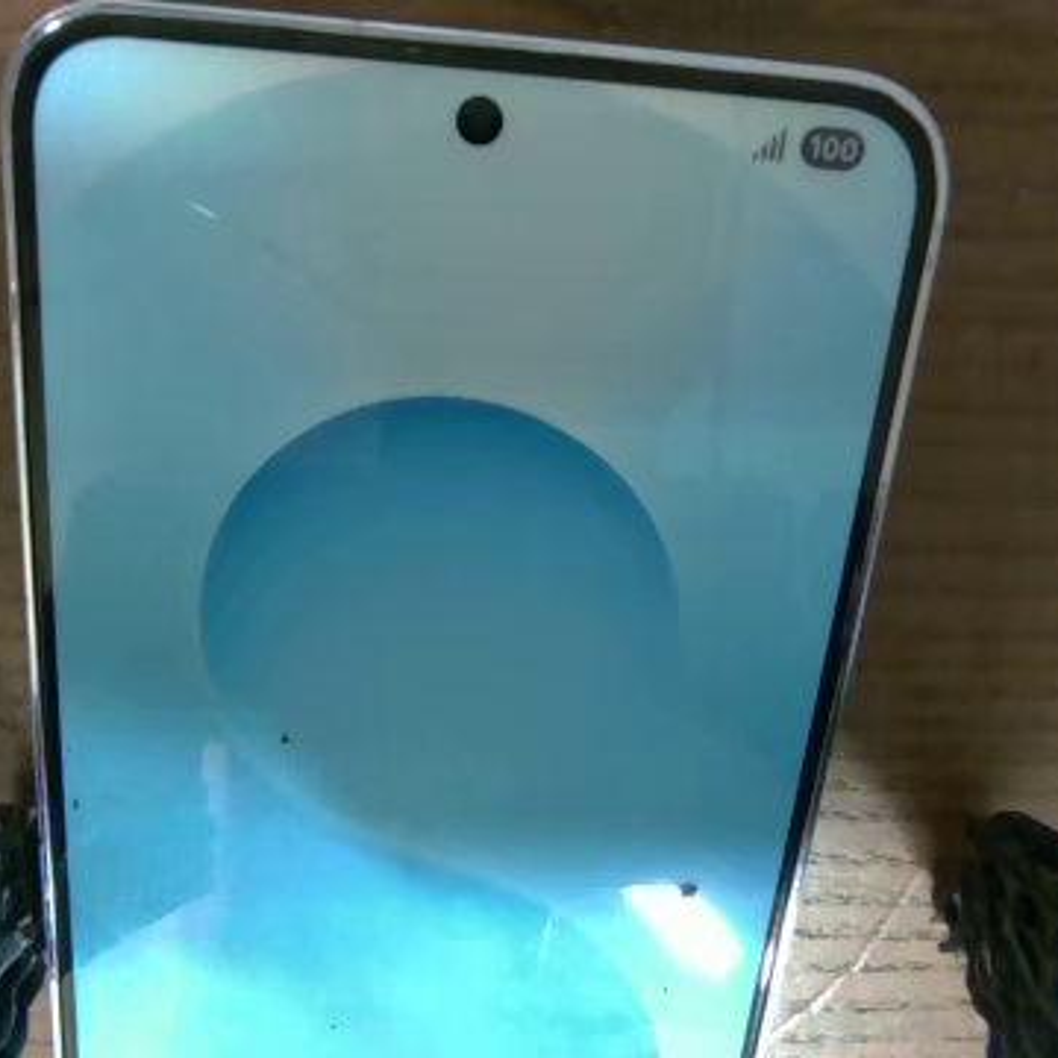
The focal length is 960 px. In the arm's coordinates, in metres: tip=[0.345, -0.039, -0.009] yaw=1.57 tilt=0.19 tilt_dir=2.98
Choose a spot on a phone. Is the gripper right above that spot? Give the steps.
Phone: at (468, 289)
Going straight down, the gripper lands at: (489, 868)
Offset right in the picture ≈ -0.002 m
Offset up in the picture ≈ 0.056 m
Picture right, in the arm's axes = (cos(yaw), sin(yaw)) = (cos(1.57), sin(1.57)) = (0.001, 1.000)
Picture up, in the arm's axes = (-sin(yaw), cos(yaw)) = (-1.000, 0.001)
Move = offset right × picture right + offset up × picture up = -0.002 × (0.001, 1.000) + 0.056 × (-1.000, 0.001) = (-0.056, -0.002) m
Target = tip + move = (0.345, -0.039) + (-0.056, -0.002) = (0.289, -0.041) m
Length of the move = √((-0.056)² + (-0.002)²) = 0.056 m
Lined up (within 0.02 m)? 0.056 ≥ 0.02, so no
